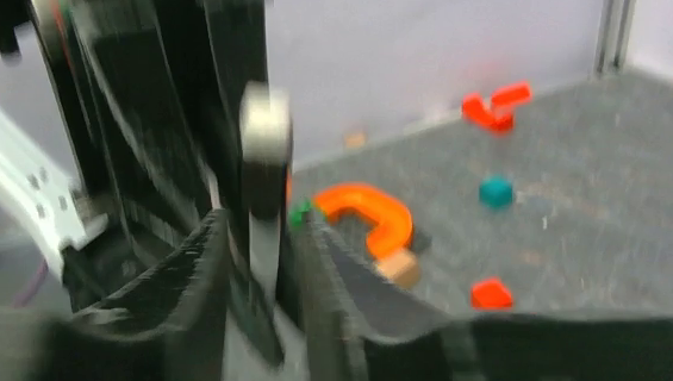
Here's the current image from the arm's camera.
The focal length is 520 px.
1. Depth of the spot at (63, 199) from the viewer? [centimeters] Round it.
40
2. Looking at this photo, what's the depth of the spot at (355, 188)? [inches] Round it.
24
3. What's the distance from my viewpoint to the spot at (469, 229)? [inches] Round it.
23
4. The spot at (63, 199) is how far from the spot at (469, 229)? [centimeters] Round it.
41
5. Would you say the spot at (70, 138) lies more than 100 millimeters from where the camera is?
yes
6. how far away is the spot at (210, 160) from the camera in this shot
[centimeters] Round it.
16
